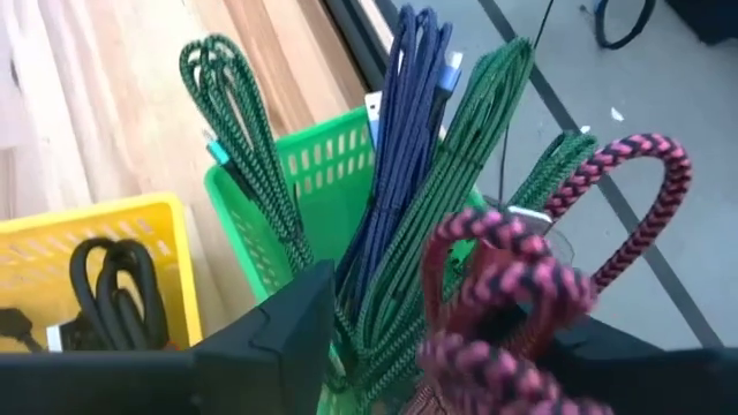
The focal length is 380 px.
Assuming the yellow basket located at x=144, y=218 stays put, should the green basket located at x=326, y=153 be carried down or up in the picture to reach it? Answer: down
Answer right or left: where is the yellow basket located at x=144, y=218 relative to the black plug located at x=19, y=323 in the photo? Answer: right
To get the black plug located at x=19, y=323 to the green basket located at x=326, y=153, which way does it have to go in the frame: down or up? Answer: up
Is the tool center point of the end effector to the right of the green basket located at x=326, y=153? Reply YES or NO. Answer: YES
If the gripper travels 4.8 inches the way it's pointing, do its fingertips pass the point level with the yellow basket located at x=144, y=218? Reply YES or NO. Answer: YES
